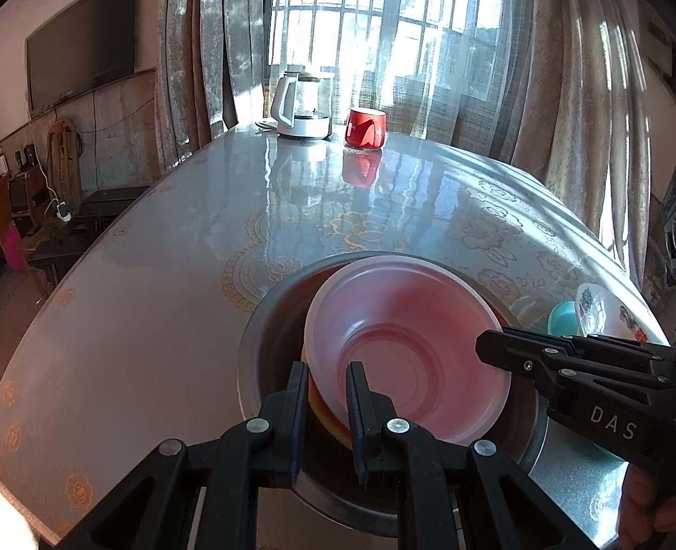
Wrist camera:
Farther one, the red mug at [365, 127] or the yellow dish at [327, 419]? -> the red mug
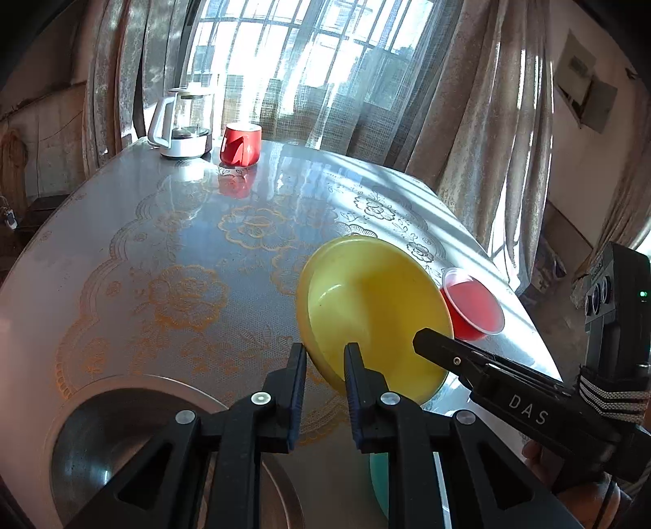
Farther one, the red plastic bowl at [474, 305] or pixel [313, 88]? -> pixel [313, 88]
